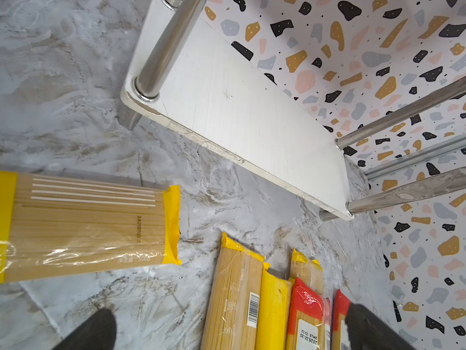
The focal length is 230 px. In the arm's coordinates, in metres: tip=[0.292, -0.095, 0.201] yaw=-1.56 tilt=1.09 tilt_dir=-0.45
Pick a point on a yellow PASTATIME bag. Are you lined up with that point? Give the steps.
Yellow PASTATIME bag: at (47, 228)
Spot straight below the gripper: (101, 317)
Offset right in the picture: about -0.063 m
Offset up in the picture: about 0.064 m
Picture right, in the arm's axes = (cos(yaw), sin(yaw)) = (cos(-1.56), sin(-1.56)) = (0.011, -1.000)
Picture up, in the arm's axes = (-sin(yaw), cos(yaw)) = (1.000, 0.011)
Move = offset right * picture right + offset up * picture up = -0.063 * (0.011, -1.000) + 0.064 * (1.000, 0.011) = (0.063, 0.064) m
New position = tip + move = (0.292, -0.095) + (0.063, 0.064) = (0.355, -0.031) m
Length of the move = sqrt(0.063^2 + 0.064^2) = 0.090 m
Lined up (within 0.02 m)? 0.090 >= 0.02, so no
